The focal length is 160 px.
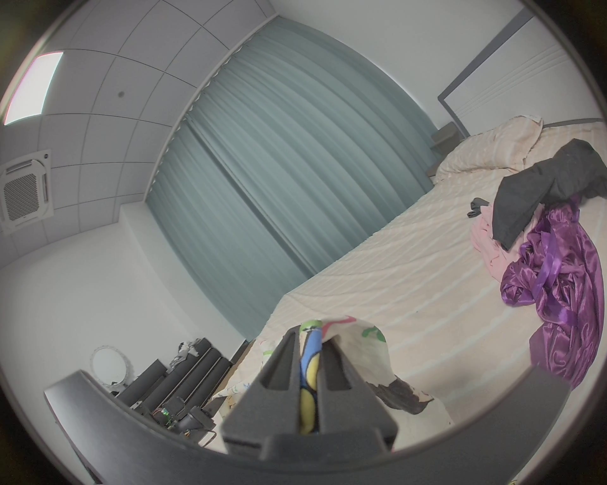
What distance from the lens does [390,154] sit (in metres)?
1.129

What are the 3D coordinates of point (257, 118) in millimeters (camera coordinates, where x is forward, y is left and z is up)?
(1307, 432, 1192)

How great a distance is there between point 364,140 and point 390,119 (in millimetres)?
350

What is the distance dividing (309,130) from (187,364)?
2.782 m

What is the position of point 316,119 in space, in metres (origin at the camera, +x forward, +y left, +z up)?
(1.196, -0.116, 1.057)

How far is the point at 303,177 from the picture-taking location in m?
1.364

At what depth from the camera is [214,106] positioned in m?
1.375

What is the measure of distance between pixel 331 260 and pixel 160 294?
2357 mm

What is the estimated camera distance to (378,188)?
1228 millimetres

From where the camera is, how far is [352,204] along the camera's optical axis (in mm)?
1317

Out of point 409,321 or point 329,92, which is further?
point 329,92

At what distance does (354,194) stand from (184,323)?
8.595ft

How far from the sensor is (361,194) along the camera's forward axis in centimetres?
127.6

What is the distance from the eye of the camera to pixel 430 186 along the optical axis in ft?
3.838

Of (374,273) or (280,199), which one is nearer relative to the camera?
(374,273)

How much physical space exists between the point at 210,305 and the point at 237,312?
467mm

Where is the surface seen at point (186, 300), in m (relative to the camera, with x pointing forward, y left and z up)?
(1.869, 1.589, -0.797)

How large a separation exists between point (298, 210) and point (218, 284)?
1.466 metres

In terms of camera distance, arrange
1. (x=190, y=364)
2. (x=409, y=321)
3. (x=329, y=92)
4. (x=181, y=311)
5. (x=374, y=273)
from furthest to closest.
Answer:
(x=181, y=311) > (x=190, y=364) > (x=329, y=92) > (x=374, y=273) > (x=409, y=321)

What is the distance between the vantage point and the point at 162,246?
200.2cm

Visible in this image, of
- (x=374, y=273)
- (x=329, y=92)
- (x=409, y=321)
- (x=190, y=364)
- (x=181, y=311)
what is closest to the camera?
(x=409, y=321)

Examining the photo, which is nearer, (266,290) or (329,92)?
(329,92)

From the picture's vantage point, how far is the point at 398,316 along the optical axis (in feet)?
1.207
